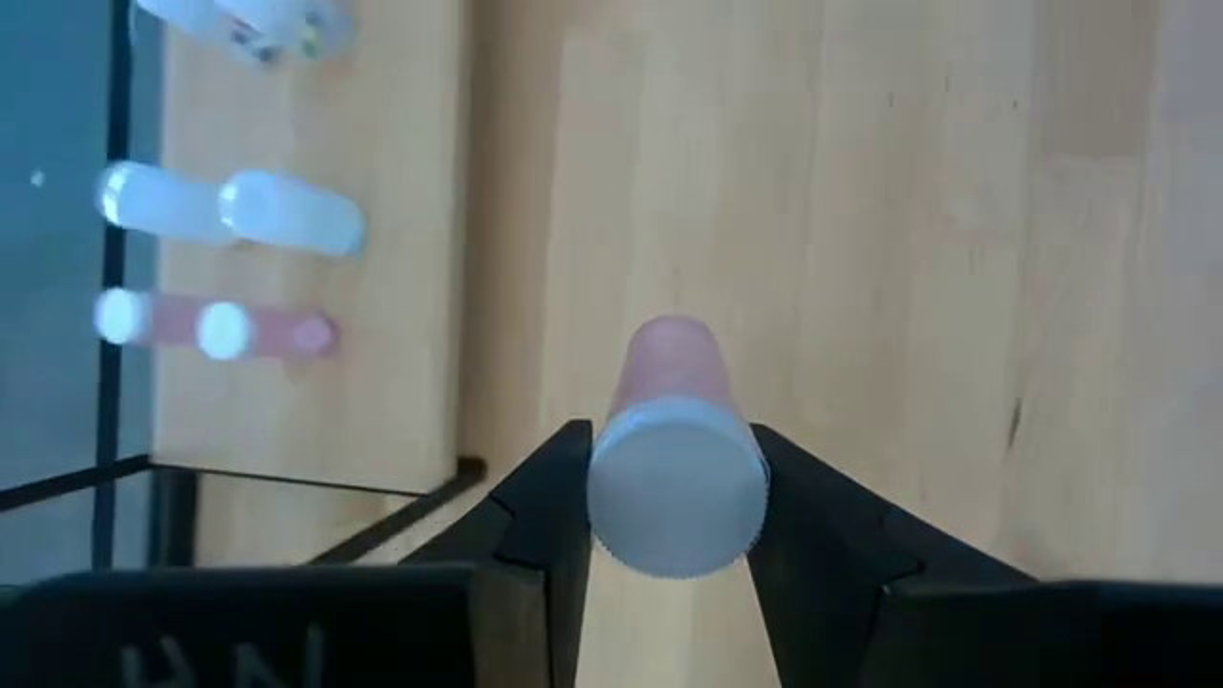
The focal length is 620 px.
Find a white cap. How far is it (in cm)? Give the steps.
Pixel: (677, 484)
Opposite edges: (587, 487), (767, 487)
Size in pixels = 767 - 587 = 180 px
Real size: about 2.5 cm
Depth = focal length * real size / size in pixels = 620 * 2.5 / 180 = 8.6 cm
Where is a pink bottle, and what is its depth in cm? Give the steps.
Pixel: (239, 331)
Opposite edges: (195, 331), (335, 331)
Size in pixels = 335 - 195 = 140 px
Real size: about 6.6 cm
Depth = focal length * real size / size in pixels = 620 * 6.6 / 140 = 29.2 cm
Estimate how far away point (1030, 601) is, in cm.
4.0
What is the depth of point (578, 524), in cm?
6.9
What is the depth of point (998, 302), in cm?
29.1
